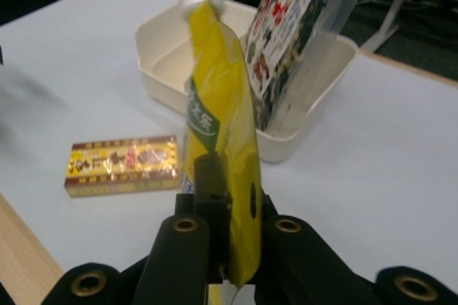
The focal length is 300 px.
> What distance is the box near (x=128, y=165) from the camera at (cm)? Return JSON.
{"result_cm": 32}
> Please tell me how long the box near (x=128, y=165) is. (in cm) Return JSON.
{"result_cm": 12}
